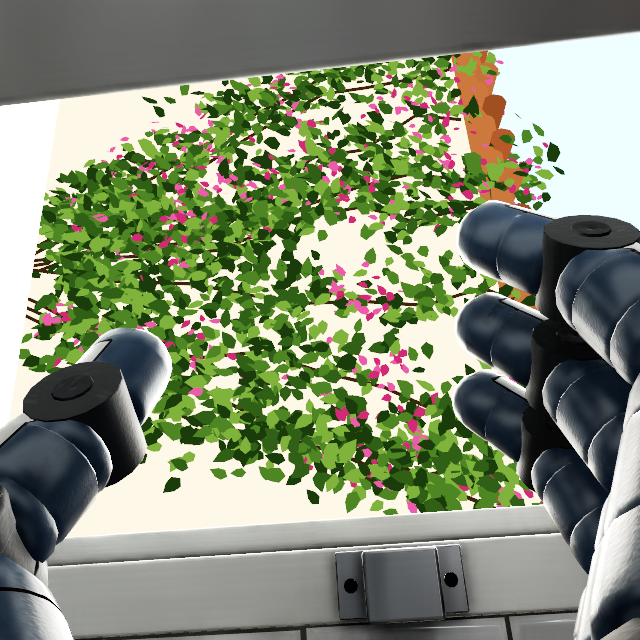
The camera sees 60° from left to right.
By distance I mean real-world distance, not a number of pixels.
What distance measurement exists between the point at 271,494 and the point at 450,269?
2.464 feet

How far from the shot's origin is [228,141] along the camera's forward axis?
63.08 inches

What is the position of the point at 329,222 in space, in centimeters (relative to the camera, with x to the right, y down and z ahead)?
(2.6, -27.1, 153.0)

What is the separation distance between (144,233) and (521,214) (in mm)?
1511

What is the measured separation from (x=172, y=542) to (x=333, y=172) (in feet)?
4.543

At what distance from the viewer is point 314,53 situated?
2.85 inches

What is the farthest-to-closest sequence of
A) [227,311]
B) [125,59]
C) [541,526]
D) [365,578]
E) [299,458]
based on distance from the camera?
1. [227,311]
2. [299,458]
3. [541,526]
4. [365,578]
5. [125,59]

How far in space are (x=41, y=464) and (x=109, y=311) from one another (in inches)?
58.58

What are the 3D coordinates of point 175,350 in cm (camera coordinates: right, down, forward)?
(-37.1, 7.8, 141.0)

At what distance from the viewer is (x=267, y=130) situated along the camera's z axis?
1.800 meters

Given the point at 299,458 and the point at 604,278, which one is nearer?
the point at 604,278

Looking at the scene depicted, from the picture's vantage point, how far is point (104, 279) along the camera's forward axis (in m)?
1.521

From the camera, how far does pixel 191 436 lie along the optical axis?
4.395 feet

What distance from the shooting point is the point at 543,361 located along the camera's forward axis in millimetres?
111

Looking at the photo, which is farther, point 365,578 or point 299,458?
point 299,458

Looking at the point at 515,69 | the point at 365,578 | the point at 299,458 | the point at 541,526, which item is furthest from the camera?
the point at 515,69

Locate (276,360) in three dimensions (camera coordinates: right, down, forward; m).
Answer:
(-0.113, 0.105, 1.430)

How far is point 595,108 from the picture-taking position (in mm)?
2333

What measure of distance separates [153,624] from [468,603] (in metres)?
0.159

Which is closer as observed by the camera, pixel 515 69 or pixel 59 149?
pixel 59 149

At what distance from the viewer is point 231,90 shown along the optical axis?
68.37 inches

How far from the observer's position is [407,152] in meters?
1.669

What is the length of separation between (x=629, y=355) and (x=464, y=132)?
180.2 centimetres
